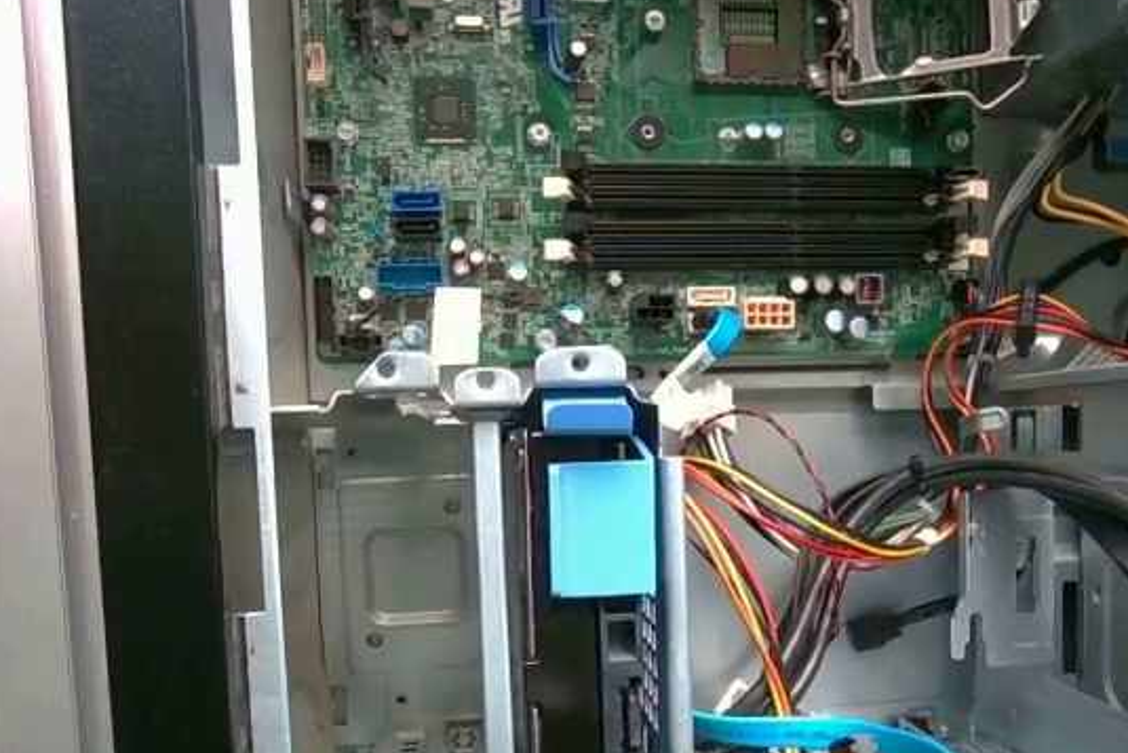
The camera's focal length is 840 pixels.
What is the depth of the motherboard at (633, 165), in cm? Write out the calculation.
True size ≈ 24.0 cm
Edge pixels: (304, 165), (968, 165)
Size in pixels = 968 − 304 = 664 px
Depth = focal length × true size ÷ size in pixels = 840 × 24.0 ÷ 664 = 30.4 cm
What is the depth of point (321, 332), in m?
0.285
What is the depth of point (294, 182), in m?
0.278
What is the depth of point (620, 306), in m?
0.298
